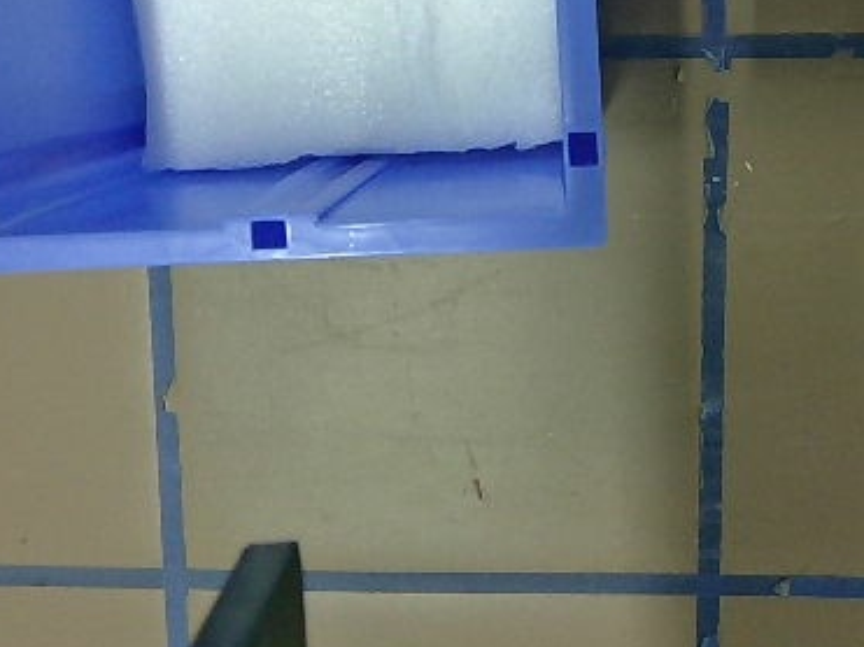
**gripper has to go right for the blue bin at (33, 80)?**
No.

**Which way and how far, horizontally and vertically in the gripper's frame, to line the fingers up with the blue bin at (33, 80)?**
Left: 7.1 in, up: 2.6 in.

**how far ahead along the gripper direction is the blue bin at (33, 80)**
8.0 in.

